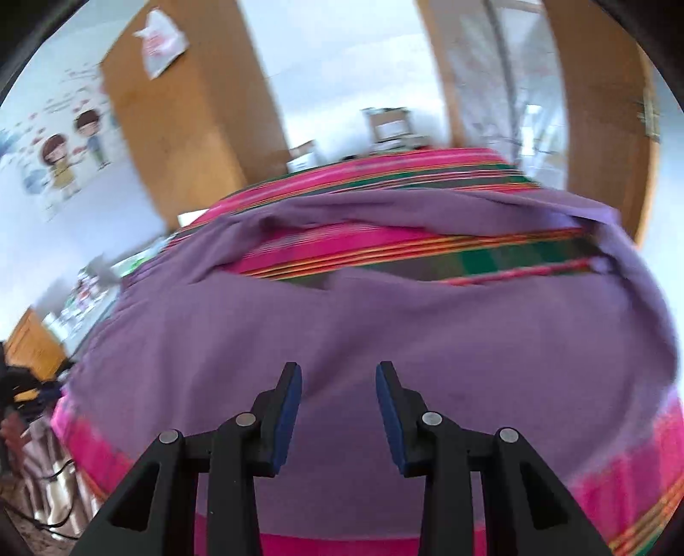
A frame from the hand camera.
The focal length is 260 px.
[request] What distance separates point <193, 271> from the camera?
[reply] 0.339 metres
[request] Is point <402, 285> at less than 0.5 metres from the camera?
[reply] Yes
